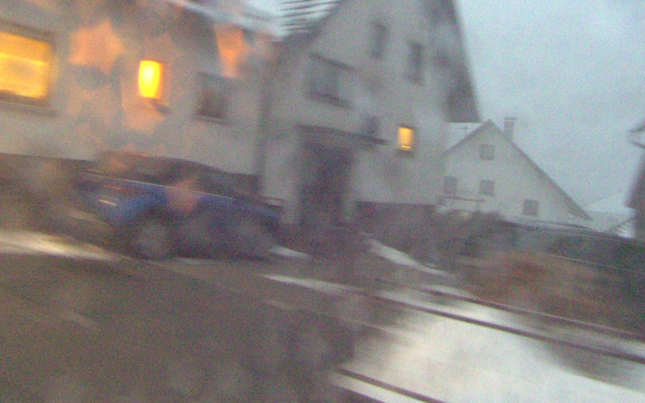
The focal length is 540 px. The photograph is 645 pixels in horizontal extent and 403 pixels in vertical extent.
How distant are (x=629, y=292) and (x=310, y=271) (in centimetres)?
571

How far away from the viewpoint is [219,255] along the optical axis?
10.1m

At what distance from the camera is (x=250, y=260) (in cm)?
991

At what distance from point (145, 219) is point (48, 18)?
421cm

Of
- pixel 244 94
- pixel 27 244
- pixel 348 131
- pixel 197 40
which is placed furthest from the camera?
pixel 348 131

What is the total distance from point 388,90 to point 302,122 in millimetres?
4679

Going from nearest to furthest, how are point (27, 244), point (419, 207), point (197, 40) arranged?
point (27, 244) < point (197, 40) < point (419, 207)

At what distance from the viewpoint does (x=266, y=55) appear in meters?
13.5

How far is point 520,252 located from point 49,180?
8034mm

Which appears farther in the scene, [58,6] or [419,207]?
[419,207]

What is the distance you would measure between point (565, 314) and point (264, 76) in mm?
9630

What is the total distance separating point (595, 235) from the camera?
219 inches

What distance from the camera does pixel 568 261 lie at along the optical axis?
5.68m

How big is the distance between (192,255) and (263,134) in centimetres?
487

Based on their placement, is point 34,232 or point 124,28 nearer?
point 34,232

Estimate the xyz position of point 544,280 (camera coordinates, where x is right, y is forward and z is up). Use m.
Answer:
(2.26, 5.62, -0.77)

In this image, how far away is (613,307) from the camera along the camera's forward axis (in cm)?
533

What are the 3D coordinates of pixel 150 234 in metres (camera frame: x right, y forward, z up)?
(-2.59, 8.18, -0.48)

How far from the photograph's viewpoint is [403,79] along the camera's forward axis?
57.9ft

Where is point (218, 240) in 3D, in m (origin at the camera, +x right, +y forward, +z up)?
(-1.80, 9.38, -0.64)

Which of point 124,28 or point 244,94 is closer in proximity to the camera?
point 124,28

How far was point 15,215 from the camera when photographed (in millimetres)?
9338

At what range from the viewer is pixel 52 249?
7.87 meters
